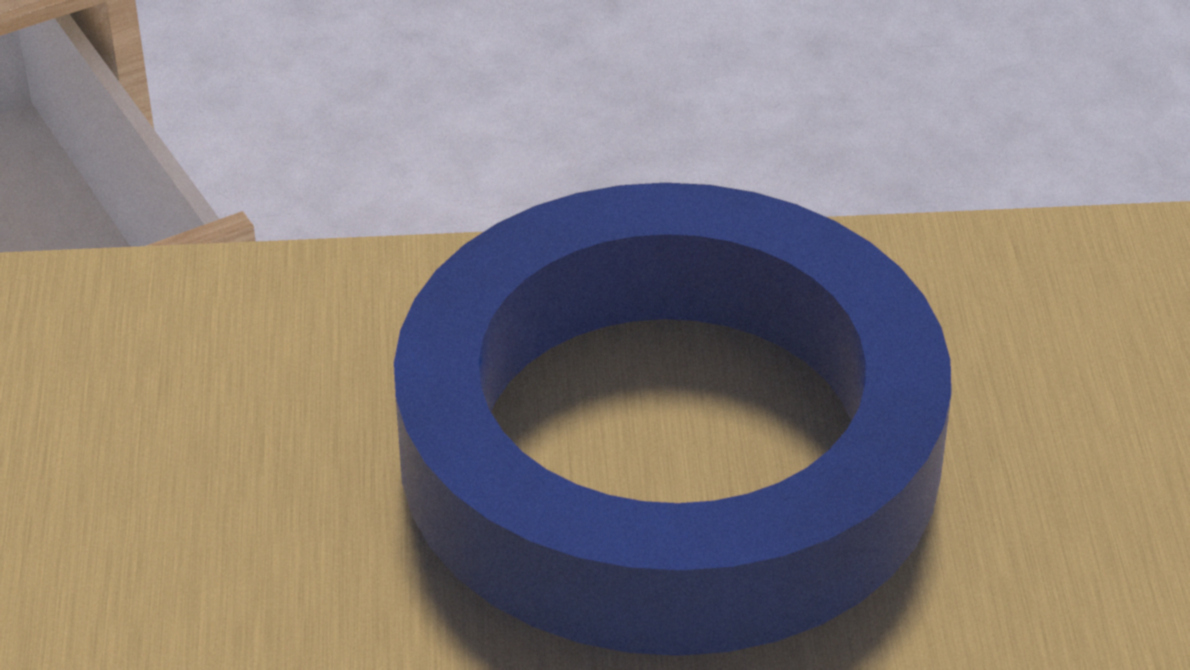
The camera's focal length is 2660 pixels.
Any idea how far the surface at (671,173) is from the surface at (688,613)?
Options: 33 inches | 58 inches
58 inches
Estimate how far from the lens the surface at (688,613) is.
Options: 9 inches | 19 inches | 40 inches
19 inches
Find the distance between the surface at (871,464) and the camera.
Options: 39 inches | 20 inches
20 inches
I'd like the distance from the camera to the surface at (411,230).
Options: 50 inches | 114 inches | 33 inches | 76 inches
76 inches
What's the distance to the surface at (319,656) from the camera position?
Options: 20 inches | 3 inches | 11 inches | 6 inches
20 inches
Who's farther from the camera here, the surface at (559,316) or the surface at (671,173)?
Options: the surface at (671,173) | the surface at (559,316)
the surface at (671,173)
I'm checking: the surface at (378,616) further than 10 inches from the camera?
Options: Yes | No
Yes
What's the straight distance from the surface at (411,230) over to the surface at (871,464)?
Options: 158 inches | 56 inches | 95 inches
56 inches
